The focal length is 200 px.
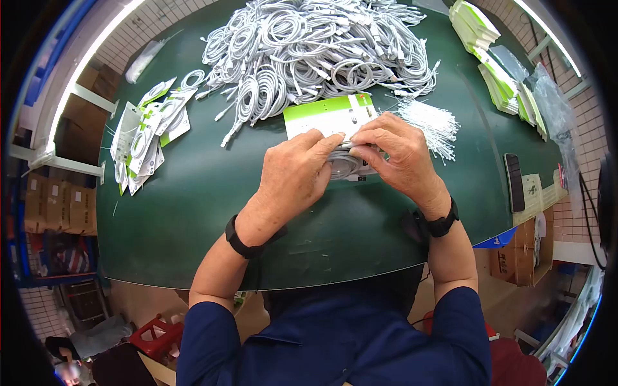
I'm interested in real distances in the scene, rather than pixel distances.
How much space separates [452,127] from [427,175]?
0.25 meters

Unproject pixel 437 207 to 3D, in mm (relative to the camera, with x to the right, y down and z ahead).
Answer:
(185, 8, 243)

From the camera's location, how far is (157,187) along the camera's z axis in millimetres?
418

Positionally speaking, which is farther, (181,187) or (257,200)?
(181,187)

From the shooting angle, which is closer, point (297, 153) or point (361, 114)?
point (297, 153)

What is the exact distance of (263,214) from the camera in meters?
0.26

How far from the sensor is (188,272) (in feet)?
1.30

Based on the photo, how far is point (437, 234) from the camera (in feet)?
0.89

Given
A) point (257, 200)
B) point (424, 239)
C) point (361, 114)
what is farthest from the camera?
point (361, 114)

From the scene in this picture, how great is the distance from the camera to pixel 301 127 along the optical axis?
1.188ft

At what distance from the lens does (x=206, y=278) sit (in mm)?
285

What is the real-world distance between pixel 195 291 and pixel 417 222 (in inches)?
15.84

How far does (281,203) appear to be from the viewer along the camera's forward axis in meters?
0.25

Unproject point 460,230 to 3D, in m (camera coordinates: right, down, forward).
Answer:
(0.253, 0.046, 0.258)

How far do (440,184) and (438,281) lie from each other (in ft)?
0.67

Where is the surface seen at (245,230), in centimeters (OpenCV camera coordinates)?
(-8.7, 4.0, 26.6)

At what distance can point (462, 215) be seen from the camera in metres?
0.33

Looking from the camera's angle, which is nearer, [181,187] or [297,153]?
[297,153]

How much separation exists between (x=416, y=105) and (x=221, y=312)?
0.56 meters

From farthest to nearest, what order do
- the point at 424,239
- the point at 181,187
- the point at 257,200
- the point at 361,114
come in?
the point at 181,187
the point at 361,114
the point at 424,239
the point at 257,200

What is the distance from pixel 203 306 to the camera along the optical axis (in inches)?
10.17

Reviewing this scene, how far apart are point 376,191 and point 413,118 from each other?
0.18 m

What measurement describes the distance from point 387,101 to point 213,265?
0.49 metres
